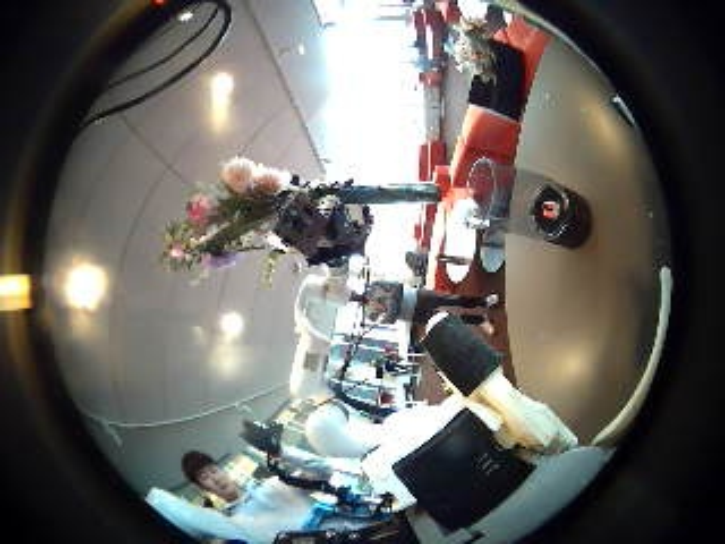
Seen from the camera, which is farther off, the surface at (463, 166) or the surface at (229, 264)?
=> the surface at (463, 166)
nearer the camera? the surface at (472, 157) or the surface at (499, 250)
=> the surface at (472, 157)
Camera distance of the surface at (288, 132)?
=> 8.6 feet
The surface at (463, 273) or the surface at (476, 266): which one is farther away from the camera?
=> the surface at (476, 266)
